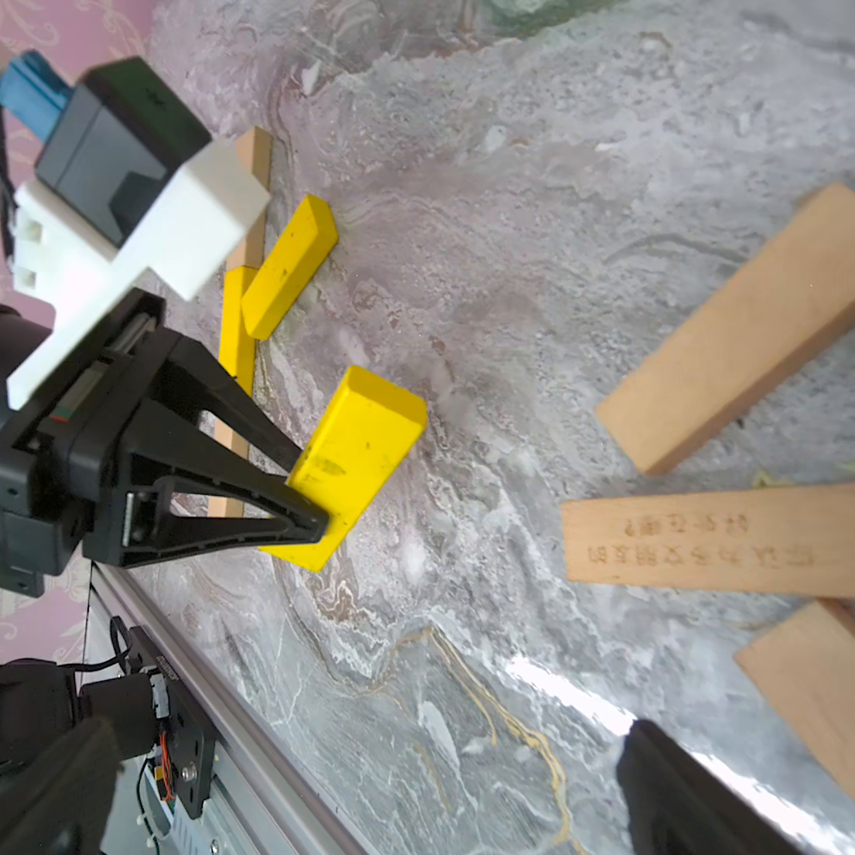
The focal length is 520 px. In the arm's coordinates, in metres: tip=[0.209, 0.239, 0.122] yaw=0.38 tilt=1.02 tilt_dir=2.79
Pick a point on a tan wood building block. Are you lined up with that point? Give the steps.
Tan wood building block: at (843, 256)
Spot straight below the gripper: (635, 663)
Offset right in the picture: about 0.060 m
Offset up in the picture: about 0.098 m
Picture right, in the arm's axes = (cos(yaw), sin(yaw)) = (cos(0.38), sin(0.38)) = (0.929, 0.371)
Picture up, in the arm's axes = (-sin(yaw), cos(yaw)) = (-0.371, 0.929)
Move = offset right * picture right + offset up * picture up = 0.060 * (0.929, 0.371) + 0.098 * (-0.371, 0.929) = (0.019, 0.113) m
Goal = tip + move = (0.209, 0.239) + (0.019, 0.113) = (0.228, 0.352) m
Length of the move = sqrt(0.019^2 + 0.113^2) = 0.115 m
Lined up (within 0.02 m)? 0.115 >= 0.02, so no
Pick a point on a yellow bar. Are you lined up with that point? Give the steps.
Yellow bar: at (373, 423)
Spot straight below the gripper: (635, 663)
Offset right in the picture: about -0.051 m
Offset up in the picture: about 0.071 m
Picture right, in the arm's axes = (cos(yaw), sin(yaw)) = (cos(0.38), sin(0.38)) = (0.929, 0.371)
Picture up, in the arm's axes = (-sin(yaw), cos(yaw)) = (-0.371, 0.929)
Move = offset right * picture right + offset up * picture up = -0.051 * (0.929, 0.371) + 0.071 * (-0.371, 0.929) = (-0.074, 0.047) m
Goal = tip + move = (0.209, 0.239) + (-0.074, 0.047) = (0.135, 0.286) m
Length of the move = sqrt((-0.074)^2 + 0.047^2) = 0.088 m
Lined up (within 0.02 m)? 0.088 >= 0.02, so no
